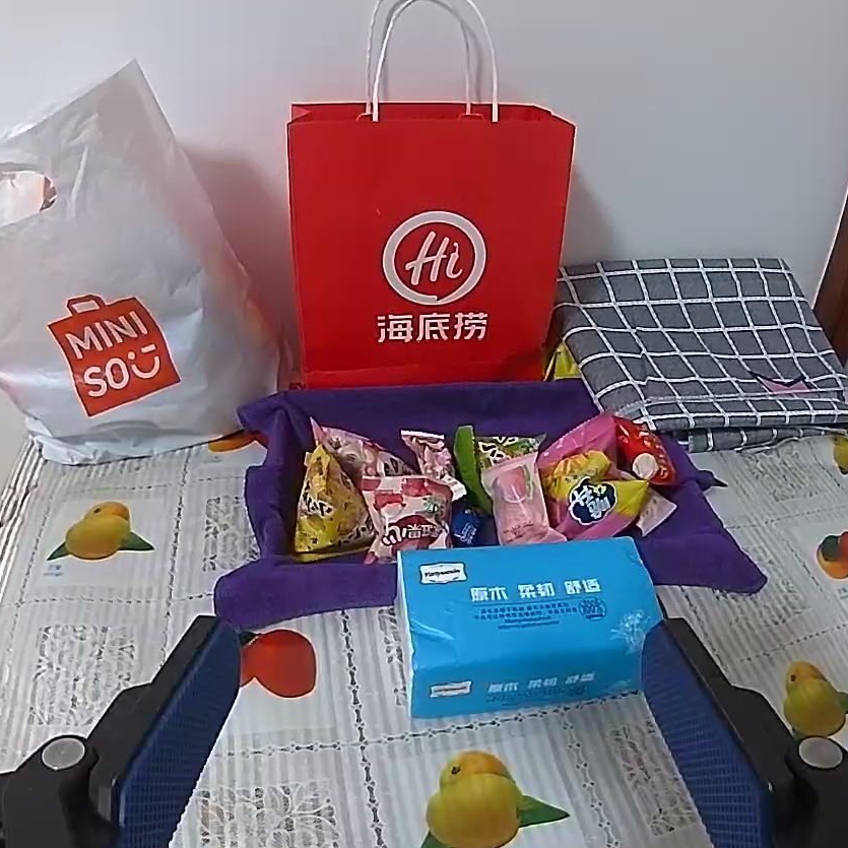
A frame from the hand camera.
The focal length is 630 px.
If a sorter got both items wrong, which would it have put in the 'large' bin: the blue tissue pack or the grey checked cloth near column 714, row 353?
the blue tissue pack
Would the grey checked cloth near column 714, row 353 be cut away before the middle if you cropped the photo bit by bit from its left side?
no
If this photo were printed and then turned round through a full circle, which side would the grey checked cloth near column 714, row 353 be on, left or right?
right
